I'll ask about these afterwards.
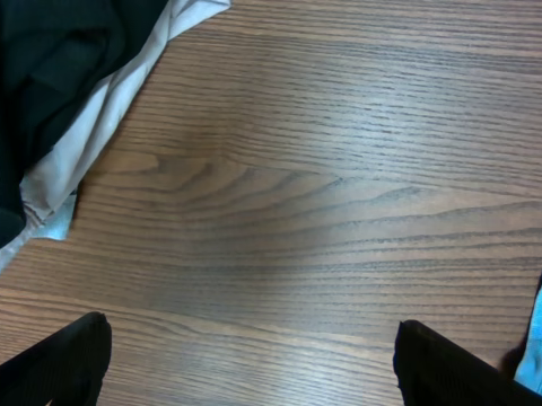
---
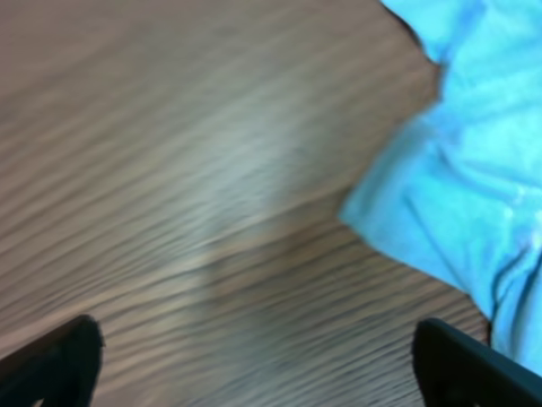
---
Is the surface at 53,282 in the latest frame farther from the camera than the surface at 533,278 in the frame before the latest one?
No.
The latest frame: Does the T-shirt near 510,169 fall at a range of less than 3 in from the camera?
No.
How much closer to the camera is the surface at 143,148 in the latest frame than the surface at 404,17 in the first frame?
2.2 in.
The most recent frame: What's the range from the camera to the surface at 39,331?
~7.5 in.
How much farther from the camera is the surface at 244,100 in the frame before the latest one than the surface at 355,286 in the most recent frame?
2.7 in.
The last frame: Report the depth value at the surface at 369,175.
~7.2 in.
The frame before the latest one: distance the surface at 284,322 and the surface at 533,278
~7.1 in.
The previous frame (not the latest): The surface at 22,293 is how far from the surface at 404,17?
~13.9 in.
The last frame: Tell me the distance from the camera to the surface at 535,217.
~7.1 in.
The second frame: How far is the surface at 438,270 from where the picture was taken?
~7.2 in.
